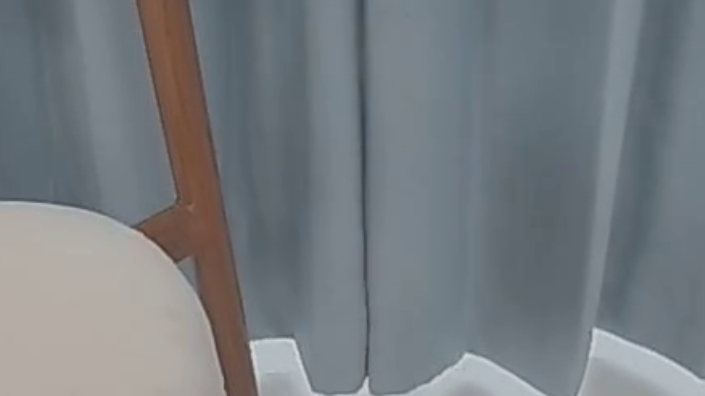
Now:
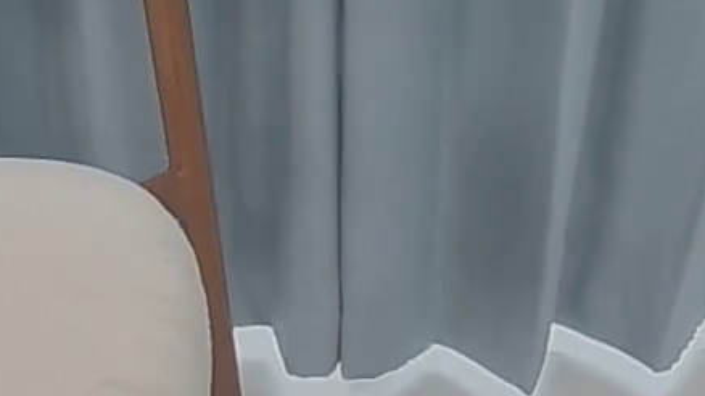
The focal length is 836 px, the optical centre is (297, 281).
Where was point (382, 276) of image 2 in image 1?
[411, 286]
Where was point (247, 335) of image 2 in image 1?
[266, 349]
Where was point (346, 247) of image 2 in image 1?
[373, 258]
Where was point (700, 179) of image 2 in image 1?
out of view
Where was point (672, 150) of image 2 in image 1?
out of view
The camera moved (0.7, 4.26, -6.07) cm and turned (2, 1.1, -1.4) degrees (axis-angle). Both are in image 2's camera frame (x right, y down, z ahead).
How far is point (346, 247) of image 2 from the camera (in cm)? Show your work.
In image 1: (373, 258)
Lens distortion: small
With the camera's turn undone = (373, 258) rotated by (-2, -1.1, 1.4) degrees = (357, 289)
Shift in y = 289 - 247 = 42 px
Pixels from centre = 289 - 281 = 8 px
Depth = (focal length · move down - pixels from centre · move ahead) / shift = (836 · 4.26 - 8 · (-6.07)) / 42 = (3561.36 - (-48.56)) / 42 = 3609.92 / 42 = 86.0 cm
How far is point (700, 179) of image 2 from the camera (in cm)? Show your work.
In image 1: out of view, so can't triangulate
Depth ≈ 82.0 cm
